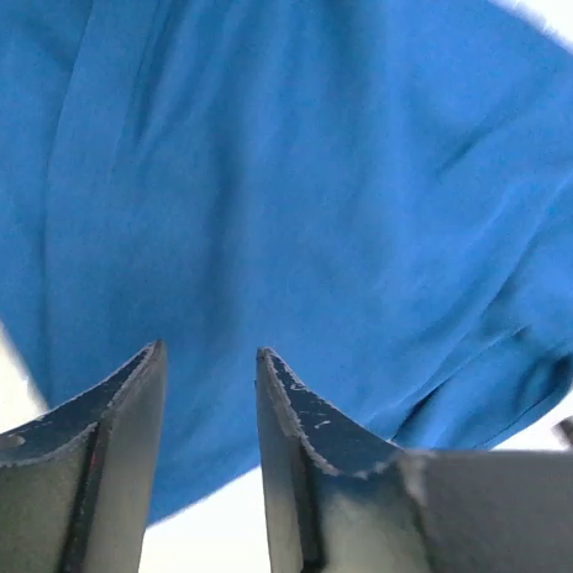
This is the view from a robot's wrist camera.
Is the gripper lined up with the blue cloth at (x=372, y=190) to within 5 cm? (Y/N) N
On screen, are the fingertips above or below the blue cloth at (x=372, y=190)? The fingertips appear below the blue cloth at (x=372, y=190) in the picture.
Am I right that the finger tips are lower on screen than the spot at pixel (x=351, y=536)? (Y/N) N.
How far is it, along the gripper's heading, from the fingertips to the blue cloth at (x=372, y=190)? 12.8 cm ahead.
